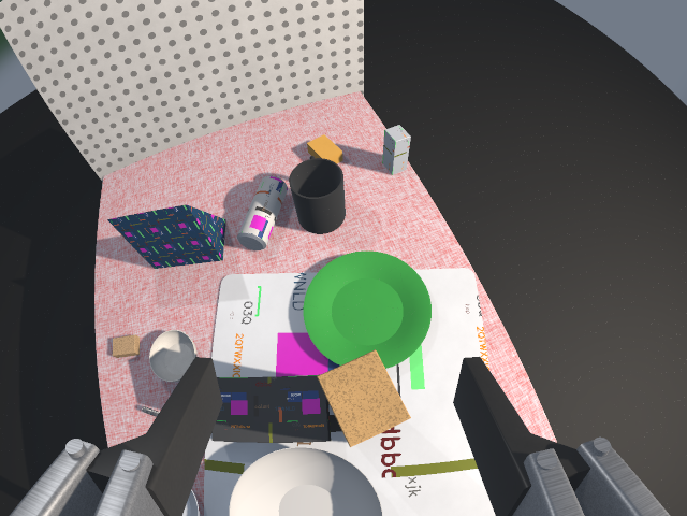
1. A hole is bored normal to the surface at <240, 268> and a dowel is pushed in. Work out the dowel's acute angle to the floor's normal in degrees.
2
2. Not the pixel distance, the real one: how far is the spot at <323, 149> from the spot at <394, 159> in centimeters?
15
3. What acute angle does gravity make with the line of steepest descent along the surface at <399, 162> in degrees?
0
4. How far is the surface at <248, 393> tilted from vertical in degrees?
90
